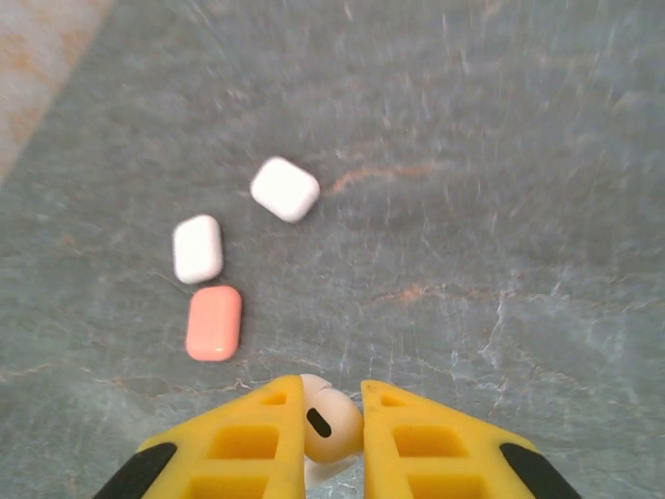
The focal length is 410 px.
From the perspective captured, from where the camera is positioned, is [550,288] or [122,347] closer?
[550,288]

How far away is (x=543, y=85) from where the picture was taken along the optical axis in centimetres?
31.4

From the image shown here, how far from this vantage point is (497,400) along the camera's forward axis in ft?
0.843

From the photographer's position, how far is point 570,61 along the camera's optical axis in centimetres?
31.3

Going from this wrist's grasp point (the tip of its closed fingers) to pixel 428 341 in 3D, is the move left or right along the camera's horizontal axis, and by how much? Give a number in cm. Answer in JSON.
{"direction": "right", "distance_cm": 6.4}

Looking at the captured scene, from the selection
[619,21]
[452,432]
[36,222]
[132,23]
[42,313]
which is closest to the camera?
[452,432]

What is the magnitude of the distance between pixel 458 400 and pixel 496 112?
0.219 m

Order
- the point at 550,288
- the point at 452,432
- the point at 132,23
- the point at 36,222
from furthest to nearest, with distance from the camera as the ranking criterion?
the point at 132,23, the point at 36,222, the point at 550,288, the point at 452,432

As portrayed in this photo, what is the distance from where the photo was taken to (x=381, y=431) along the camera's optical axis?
0.067 metres

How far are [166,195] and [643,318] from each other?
0.407 metres

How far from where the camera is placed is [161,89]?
467 mm

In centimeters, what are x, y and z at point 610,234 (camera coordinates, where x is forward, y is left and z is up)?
(26.6, -18.1, 0.8)

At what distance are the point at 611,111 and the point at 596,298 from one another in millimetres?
139

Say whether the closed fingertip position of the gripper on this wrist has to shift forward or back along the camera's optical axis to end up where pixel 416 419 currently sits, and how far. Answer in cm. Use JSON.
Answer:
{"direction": "back", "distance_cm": 2.2}

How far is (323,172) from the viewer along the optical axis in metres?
0.356

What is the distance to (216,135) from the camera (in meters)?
0.414

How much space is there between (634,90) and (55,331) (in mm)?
546

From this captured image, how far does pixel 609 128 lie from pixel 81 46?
71.0 cm

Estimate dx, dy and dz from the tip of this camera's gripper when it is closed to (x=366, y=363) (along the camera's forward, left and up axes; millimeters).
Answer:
(199, -21, -49)

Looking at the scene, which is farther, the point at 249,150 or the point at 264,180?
the point at 249,150

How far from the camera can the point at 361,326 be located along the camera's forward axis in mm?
301

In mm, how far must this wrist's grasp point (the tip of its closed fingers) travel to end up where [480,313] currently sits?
209

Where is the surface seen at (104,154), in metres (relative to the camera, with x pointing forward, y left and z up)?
(0.465, 0.268, 0.106)

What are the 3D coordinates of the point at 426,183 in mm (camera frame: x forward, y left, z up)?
(320, -71, 49)

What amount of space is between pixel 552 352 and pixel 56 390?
424 millimetres

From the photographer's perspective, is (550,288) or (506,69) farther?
(506,69)

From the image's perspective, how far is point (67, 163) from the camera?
1.582 ft
